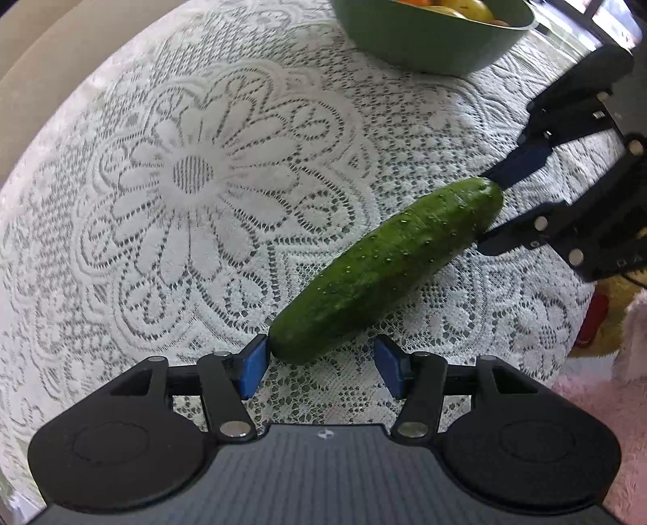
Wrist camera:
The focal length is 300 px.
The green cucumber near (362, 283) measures 3.3 cm across.
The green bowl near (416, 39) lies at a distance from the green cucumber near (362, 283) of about 17.7 cm.
